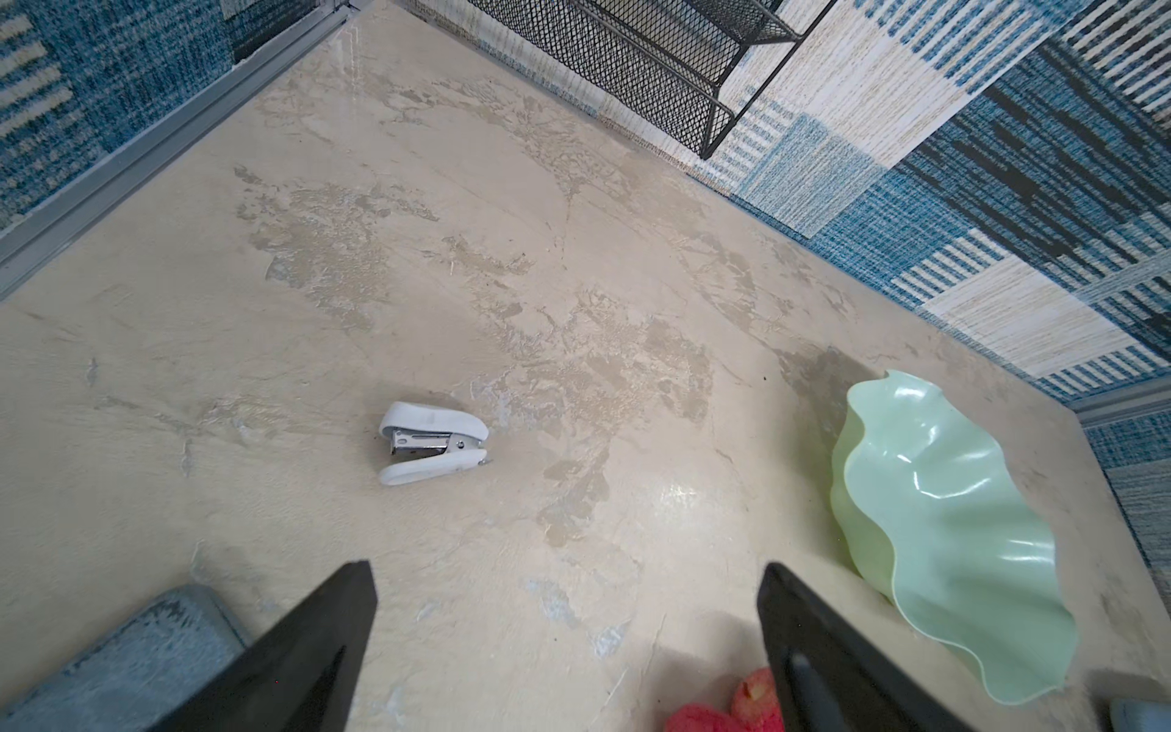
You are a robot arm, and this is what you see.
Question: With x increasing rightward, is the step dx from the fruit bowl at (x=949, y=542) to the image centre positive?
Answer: no

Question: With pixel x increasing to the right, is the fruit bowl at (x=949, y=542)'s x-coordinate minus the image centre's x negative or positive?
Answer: positive

